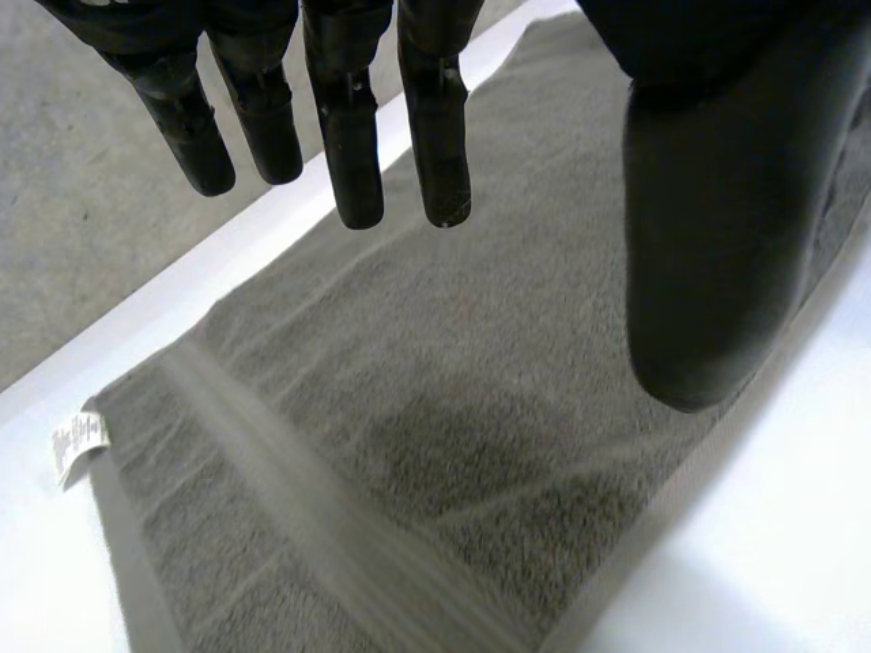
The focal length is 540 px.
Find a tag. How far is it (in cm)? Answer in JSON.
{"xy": [80, 444], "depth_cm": 35.6}
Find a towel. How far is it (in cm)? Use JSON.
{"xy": [410, 450], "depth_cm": 22.8}
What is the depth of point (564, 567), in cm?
16.6
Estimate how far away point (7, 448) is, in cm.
42.7
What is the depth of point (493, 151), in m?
0.435
